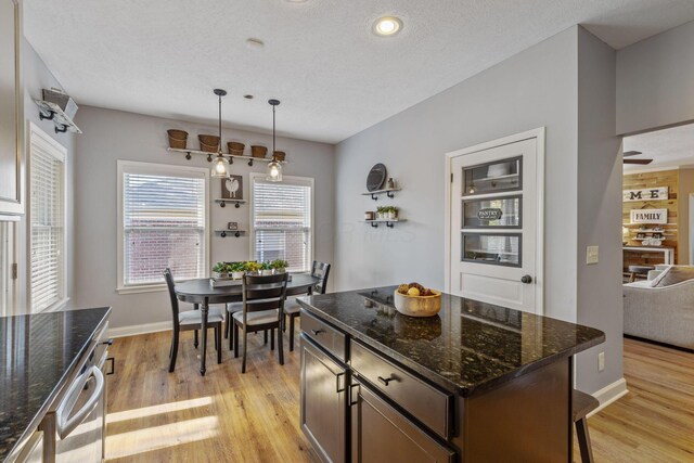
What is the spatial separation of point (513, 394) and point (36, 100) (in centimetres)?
382

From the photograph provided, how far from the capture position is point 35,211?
2.84 meters

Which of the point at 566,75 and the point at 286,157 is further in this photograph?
the point at 286,157

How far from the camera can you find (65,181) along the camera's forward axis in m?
3.44

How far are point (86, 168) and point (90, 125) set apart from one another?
52cm

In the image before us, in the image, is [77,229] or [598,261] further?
[77,229]

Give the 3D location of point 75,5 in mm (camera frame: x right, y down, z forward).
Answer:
(-1767, -1467, 2121)

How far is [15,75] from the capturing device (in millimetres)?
1460

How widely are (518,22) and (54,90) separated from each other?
3.85 meters

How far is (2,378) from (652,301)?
5366 millimetres

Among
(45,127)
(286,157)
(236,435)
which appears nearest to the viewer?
(236,435)

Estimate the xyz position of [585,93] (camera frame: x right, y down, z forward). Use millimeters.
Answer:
(1713, -991, 2348)

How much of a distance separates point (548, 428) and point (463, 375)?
0.57 metres

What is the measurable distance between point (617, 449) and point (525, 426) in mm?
1543

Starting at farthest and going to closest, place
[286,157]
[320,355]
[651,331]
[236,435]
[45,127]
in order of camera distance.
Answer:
[286,157]
[651,331]
[45,127]
[236,435]
[320,355]

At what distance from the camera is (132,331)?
4.14 m

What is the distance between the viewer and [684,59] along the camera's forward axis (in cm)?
227

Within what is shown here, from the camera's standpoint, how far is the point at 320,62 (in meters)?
2.82

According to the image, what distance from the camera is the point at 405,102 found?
3734 millimetres

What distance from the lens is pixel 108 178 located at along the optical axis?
398 centimetres

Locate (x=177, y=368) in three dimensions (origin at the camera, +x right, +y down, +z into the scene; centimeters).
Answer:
(-167, 135, 322)

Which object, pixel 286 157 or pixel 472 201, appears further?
pixel 286 157

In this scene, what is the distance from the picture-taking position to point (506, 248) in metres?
2.79
